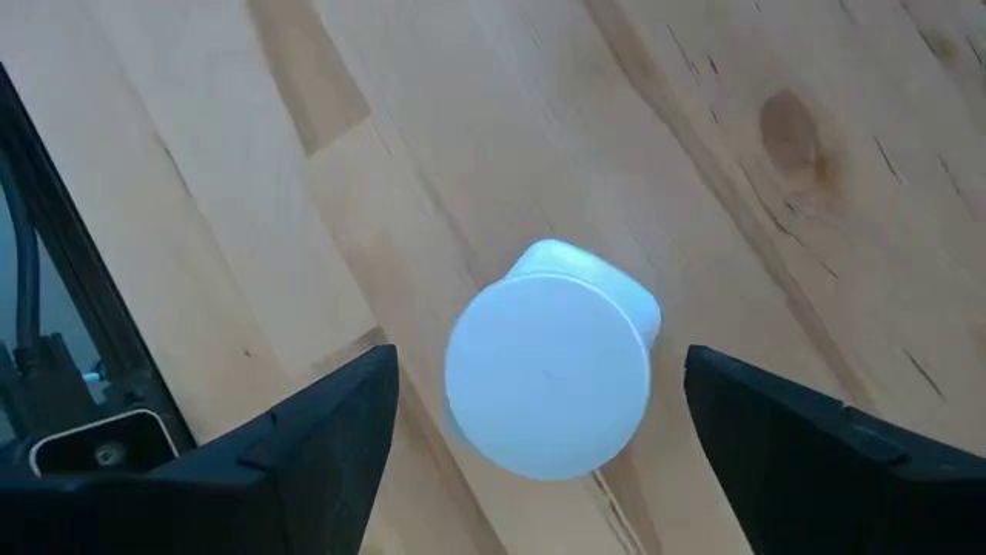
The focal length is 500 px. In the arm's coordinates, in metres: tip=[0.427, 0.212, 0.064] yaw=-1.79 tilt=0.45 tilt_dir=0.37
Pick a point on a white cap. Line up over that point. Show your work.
White cap: pixel (547, 378)
Going straight down, the gripper lands at: (550, 363)
Gap right in the image ≈ 0.002 m
Gap up in the image ≈ -0.001 m
Image right, in the arm's axes = (cos(yaw), sin(yaw)) = (cos(-1.79), sin(-1.79)) = (-0.217, -0.976)
Image up, in the arm's axes = (-sin(yaw), cos(yaw)) = (0.976, -0.217)
Move = gap right × image right + gap up × image up = 0.002 × (-0.217, -0.976) + (-0.001) × (0.976, -0.217) = (-0.001, -0.002) m
Goal = tip + move = (0.427, 0.212) + (-0.001, -0.002) = (0.426, 0.210) m
Distance to move = √((-0.001)² + (-0.002)²) = 0.002 m
Lined up already (within 0.02 m)? 0.002 < 0.02, so yes
